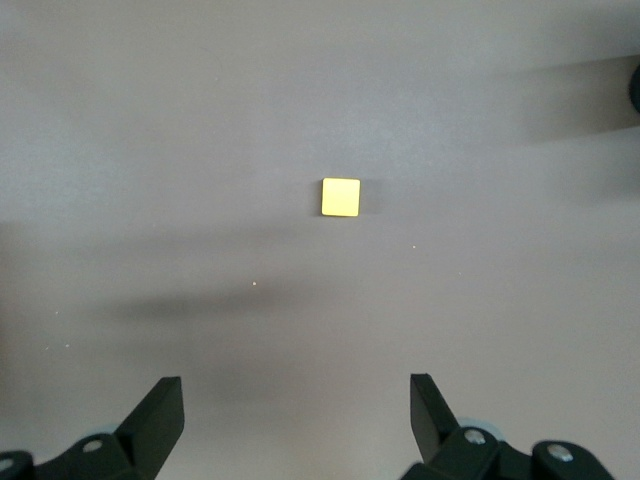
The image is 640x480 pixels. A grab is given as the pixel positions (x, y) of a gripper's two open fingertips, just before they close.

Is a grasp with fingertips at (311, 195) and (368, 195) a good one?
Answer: Yes

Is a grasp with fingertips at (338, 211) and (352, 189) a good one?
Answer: No

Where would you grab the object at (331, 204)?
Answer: [[315, 195], [363, 196]]

